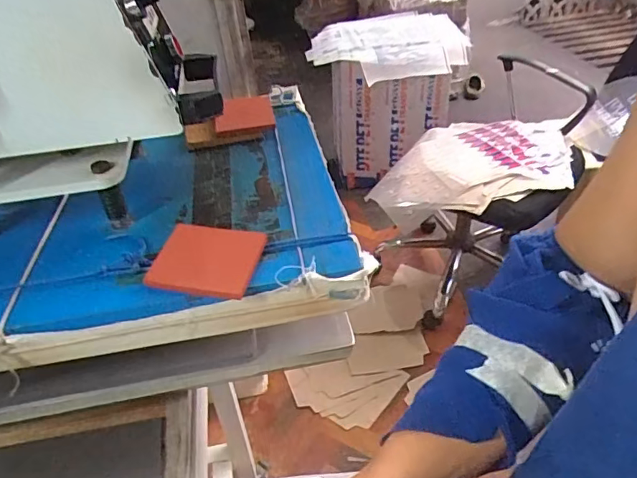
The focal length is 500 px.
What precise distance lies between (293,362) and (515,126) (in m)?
1.483

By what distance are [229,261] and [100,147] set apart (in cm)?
16.2

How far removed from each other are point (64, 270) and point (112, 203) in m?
0.088

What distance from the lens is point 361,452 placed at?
1403mm

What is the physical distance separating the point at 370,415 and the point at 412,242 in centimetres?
73.7

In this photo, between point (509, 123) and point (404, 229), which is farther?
point (509, 123)

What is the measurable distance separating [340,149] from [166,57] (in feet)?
6.399

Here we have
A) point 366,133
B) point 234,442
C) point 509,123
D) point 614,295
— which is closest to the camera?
point 614,295

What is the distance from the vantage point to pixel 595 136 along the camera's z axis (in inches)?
74.30

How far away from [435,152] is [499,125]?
31.1cm

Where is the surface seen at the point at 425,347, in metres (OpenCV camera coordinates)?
(0.357, 0.359, 1.676)

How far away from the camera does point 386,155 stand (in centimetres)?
247.7

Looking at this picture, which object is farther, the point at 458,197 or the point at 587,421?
the point at 458,197

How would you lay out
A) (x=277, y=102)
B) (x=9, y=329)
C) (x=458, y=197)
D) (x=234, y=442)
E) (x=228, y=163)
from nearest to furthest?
(x=9, y=329), (x=228, y=163), (x=277, y=102), (x=234, y=442), (x=458, y=197)

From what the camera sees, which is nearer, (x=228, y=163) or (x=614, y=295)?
(x=614, y=295)

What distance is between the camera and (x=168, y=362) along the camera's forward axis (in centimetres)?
52.8

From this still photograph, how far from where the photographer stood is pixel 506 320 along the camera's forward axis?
343 mm

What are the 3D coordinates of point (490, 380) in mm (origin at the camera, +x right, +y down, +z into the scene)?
(114, 94, 333)

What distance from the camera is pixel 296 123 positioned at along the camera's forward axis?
27.09 inches

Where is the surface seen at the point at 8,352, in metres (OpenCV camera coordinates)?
(-0.265, 0.096, 0.430)

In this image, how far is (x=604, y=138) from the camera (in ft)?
6.175

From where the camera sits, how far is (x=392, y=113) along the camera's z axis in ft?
7.526

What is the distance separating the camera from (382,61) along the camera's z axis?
206.1 cm
